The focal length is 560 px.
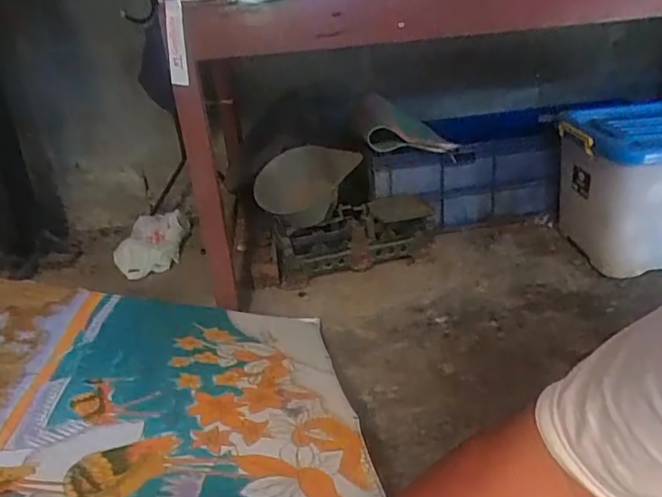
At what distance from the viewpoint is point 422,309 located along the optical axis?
142.1cm

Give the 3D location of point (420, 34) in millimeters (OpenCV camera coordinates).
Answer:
(173, -412, 1080)

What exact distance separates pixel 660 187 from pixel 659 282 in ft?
0.819

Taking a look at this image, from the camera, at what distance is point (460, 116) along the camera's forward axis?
6.124ft

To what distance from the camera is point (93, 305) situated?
1125 millimetres

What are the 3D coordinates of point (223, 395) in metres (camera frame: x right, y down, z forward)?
(-0.179, 0.245, 0.932)

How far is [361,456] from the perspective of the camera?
806mm

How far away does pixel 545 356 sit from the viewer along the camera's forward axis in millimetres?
1186

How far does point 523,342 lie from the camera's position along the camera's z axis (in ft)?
4.075

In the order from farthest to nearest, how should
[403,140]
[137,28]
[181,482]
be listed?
1. [137,28]
2. [403,140]
3. [181,482]

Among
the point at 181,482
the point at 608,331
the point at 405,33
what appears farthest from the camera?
the point at 608,331

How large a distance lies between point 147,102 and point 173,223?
0.585 m

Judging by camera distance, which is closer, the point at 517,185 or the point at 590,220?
the point at 590,220

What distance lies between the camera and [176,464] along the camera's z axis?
73.5cm

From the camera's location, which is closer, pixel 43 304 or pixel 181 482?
pixel 181 482

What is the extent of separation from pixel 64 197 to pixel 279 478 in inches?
64.21

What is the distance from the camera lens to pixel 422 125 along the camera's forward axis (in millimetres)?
1894

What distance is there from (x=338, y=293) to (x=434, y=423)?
1.687ft

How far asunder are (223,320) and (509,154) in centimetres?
98.8

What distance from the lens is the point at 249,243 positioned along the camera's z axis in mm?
1775

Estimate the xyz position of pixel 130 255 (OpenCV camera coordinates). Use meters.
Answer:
(-0.595, 0.020, 1.658)

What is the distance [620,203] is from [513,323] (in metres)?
0.377
